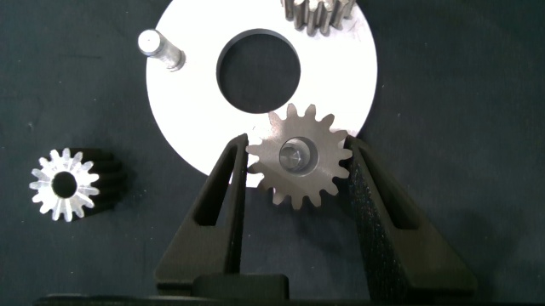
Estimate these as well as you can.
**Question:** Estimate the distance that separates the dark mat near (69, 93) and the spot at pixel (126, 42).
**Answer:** around 5.1 cm

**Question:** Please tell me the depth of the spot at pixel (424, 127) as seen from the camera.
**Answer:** around 16.3 cm

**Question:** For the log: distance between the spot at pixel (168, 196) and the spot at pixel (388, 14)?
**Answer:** around 17.5 cm

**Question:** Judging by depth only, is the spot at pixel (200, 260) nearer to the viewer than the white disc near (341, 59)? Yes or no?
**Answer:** yes

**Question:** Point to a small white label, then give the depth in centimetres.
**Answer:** small white label not visible

